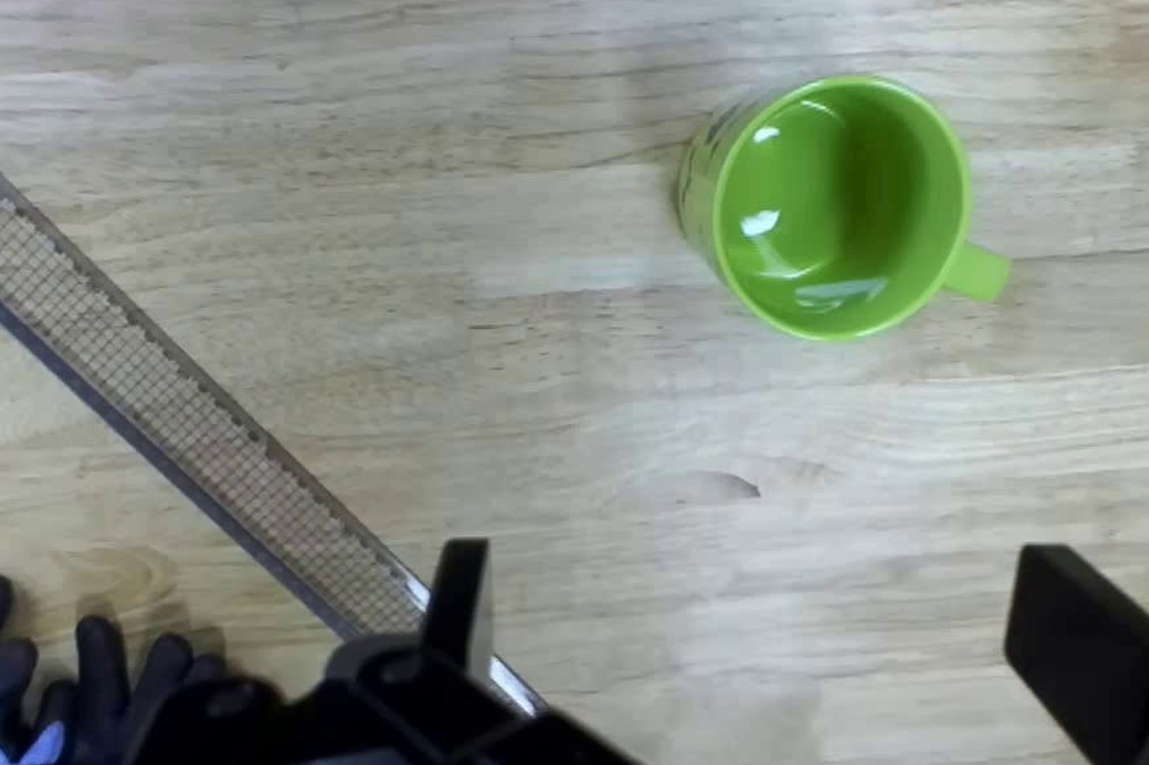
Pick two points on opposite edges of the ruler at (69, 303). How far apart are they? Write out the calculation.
Real span ~ 4.8 cm
Endpoints: (28, 349), (100, 270)
Span in the image = sqrt((100 - 28)**2 + (349 - 270)**2) = 107 px
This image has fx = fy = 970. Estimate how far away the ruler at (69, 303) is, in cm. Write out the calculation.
Depth = focal length * real span / span in the image = 970 * 4.8 / 107 = 43.5 cm
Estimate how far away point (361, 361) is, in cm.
42.5
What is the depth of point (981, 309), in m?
0.425
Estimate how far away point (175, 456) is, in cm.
43.5
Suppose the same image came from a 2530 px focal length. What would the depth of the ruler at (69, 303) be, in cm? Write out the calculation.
Depth = focal length * real span / span in the image = 2530 * 4.8 / 107 = 113.5 cm
